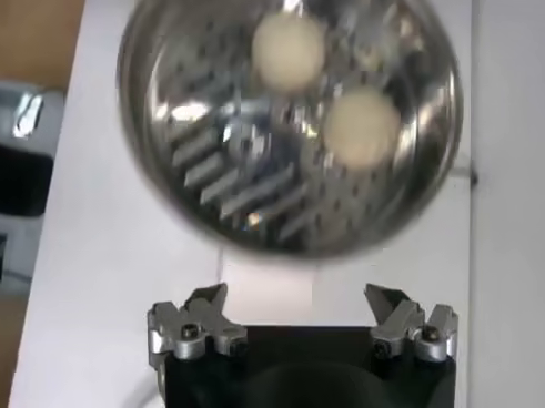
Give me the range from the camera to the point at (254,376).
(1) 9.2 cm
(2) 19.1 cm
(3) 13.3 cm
3
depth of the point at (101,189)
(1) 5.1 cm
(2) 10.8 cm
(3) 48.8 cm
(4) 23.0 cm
3
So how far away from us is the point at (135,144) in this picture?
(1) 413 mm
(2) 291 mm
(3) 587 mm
2
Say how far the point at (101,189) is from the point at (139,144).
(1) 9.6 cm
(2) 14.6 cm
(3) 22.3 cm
3
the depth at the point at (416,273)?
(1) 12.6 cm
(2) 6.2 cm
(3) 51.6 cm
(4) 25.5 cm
3
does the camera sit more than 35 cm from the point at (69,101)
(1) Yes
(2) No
1
